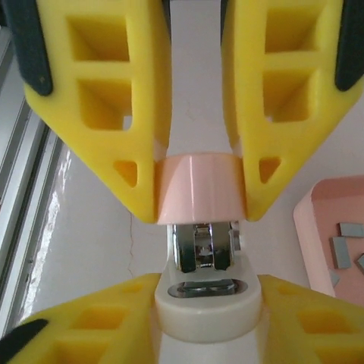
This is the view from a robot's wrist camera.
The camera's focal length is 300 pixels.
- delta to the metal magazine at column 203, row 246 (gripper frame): 0.1 inches left, 0.9 inches up and 0.3 inches back
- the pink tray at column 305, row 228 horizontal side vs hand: Right
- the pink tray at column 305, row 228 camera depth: 9.5 inches
